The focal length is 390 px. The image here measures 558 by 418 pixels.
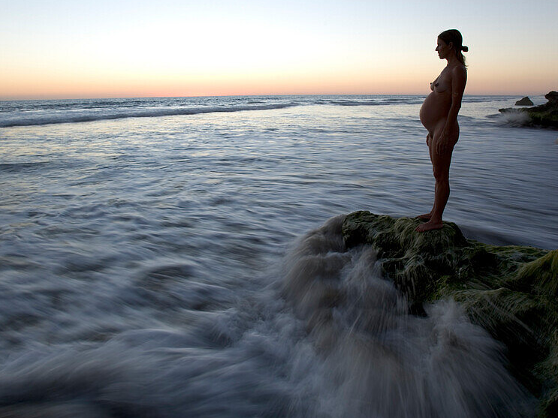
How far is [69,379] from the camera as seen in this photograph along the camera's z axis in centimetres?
282

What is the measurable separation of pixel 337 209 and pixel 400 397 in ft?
14.3

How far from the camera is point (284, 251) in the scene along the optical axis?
194 inches

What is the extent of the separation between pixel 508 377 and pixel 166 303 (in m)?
2.85

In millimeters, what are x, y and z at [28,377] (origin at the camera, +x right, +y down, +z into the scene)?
(-1749, 1167, 2813)

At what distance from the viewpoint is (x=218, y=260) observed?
187 inches

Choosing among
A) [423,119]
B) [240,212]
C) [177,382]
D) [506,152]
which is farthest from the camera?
[506,152]

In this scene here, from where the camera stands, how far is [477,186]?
8.28 m

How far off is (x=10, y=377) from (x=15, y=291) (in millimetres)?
1372

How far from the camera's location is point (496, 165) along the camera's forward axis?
10696mm

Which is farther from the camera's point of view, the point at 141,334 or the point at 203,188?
the point at 203,188

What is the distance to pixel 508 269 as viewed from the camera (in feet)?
10.5

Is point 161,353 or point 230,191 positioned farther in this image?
point 230,191

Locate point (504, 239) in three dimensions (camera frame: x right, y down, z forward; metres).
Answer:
(2.95, 0.39, 5.15)

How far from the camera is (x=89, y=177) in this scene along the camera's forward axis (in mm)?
9103

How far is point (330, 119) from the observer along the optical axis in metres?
29.1

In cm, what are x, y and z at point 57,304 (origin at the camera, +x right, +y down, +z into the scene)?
(-208, 89, 375)

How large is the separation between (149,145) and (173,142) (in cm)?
129

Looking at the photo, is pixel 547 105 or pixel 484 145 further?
pixel 547 105

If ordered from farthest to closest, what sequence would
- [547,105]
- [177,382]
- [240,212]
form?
[547,105] → [240,212] → [177,382]

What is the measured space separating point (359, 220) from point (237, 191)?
3.96 meters

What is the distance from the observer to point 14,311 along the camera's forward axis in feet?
11.8

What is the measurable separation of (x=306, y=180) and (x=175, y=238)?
4.27 m
